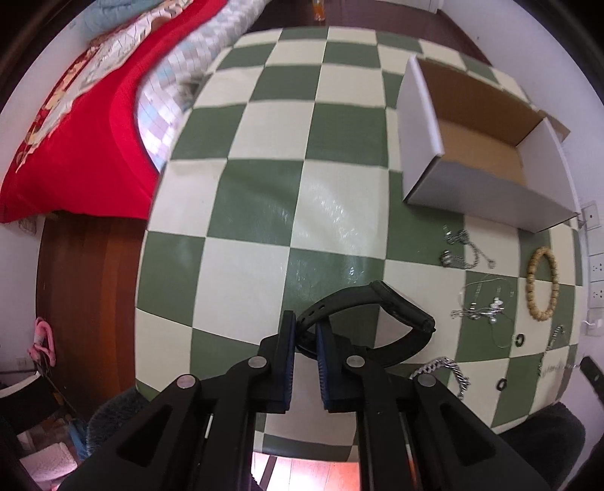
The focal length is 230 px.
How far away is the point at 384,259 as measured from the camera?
174 millimetres

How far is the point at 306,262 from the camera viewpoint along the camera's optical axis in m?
0.18

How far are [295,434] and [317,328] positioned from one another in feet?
0.42

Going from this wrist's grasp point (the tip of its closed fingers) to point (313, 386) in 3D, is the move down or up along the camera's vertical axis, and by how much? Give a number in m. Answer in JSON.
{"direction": "down", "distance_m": 0.068}

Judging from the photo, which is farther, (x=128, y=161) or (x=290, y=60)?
(x=128, y=161)

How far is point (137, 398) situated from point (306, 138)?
0.32m

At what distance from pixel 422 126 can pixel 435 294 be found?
0.422 ft

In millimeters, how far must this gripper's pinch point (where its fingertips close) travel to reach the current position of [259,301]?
59

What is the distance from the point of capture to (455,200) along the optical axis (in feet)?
0.51

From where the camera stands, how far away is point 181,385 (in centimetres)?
6.0

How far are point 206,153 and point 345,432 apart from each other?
0.964ft

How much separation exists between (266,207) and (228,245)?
0.05 m

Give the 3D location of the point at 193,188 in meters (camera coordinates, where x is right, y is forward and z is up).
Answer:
(-0.107, 0.202, 0.066)

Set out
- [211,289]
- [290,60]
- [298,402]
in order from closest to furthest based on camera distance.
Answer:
1. [298,402]
2. [211,289]
3. [290,60]

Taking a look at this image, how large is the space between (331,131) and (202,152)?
0.13 metres

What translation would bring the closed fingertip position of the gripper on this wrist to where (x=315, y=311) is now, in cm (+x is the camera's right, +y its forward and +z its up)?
(0.7, -1.2, 0.6)

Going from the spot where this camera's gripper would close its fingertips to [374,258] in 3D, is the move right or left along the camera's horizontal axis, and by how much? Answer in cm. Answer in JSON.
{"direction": "right", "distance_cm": 5.6}

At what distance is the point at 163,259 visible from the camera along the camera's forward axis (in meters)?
0.19

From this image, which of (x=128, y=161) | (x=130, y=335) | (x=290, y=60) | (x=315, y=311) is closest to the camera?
(x=315, y=311)

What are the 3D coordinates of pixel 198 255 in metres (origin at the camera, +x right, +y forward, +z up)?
(-0.092, 0.190, 0.001)

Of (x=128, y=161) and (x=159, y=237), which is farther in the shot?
(x=128, y=161)

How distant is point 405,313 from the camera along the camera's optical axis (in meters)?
0.11

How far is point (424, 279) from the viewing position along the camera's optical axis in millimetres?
168

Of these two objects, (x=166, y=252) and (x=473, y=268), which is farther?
(x=166, y=252)

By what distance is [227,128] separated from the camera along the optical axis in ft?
0.69

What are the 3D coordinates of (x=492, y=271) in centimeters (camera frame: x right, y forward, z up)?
(17.4, 16.1, -1.4)

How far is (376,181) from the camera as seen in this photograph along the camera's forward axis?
0.608 ft
